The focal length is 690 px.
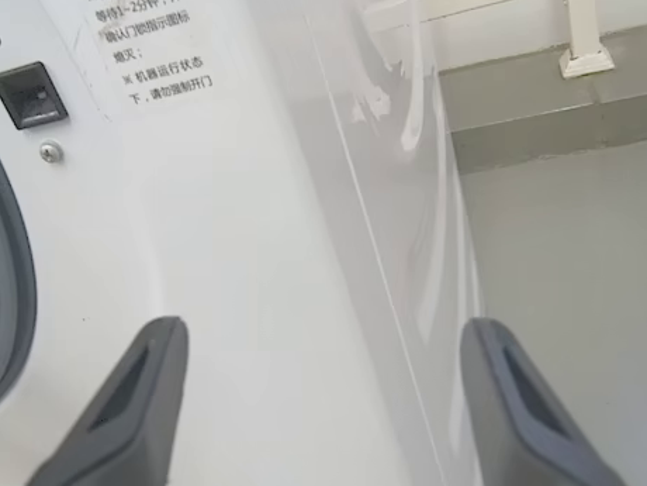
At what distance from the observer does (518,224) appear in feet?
2.693

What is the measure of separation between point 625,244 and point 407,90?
1.459 feet

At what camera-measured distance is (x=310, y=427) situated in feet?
0.906

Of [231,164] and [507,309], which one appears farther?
[507,309]

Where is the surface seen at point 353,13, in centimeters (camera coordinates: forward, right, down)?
(29.1, 1.3, -9.7)

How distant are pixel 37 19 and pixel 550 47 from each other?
87.6 cm

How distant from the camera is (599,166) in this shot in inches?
33.92

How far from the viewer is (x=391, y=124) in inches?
13.18

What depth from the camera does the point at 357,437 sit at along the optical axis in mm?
274

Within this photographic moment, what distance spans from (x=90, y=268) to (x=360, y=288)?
0.106 meters

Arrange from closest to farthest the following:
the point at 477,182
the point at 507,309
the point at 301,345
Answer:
the point at 301,345 → the point at 507,309 → the point at 477,182

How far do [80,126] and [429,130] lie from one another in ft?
0.933

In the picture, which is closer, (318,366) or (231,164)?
(231,164)

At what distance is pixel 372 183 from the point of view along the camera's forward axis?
28.5 centimetres

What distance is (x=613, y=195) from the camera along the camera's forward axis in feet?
2.662

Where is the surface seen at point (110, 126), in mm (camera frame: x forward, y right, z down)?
(211, -66, -36)

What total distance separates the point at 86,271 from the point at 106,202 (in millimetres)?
38

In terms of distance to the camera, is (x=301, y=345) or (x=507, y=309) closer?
(x=301, y=345)

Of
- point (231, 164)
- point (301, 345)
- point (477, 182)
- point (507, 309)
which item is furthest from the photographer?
point (477, 182)

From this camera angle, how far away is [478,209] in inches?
34.10

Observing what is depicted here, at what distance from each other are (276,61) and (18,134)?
0.106 m

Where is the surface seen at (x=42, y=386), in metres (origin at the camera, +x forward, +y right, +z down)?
(0.320, -0.131, 0.067)

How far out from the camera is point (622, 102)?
84.9 cm
